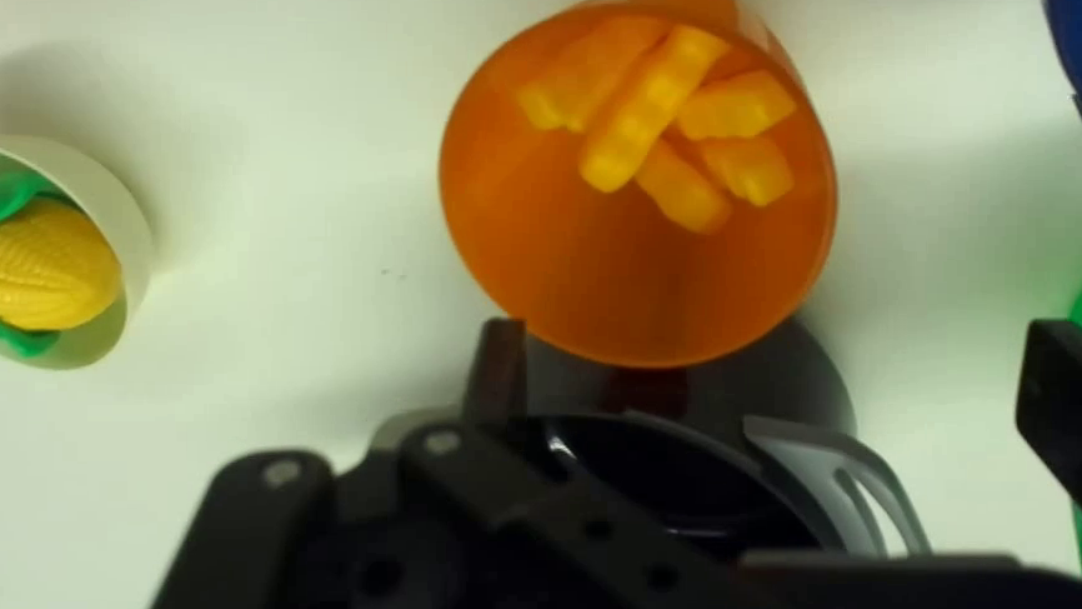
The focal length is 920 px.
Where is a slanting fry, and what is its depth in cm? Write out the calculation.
Position in the image: (634, 120)
Opposite edges: (622, 87), (670, 123)
Apparent span = √((670 − 622)² + (123 − 87)²) = 60 px
Actual span ≈ 1.4 cm
Depth = focal length × actual span / apparent span = 920 × 1.4 / 60 = 21.5 cm
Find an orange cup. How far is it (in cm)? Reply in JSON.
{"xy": [645, 295], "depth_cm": 21.4}
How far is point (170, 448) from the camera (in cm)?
36.9
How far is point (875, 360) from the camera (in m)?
0.279
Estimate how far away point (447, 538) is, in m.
0.106
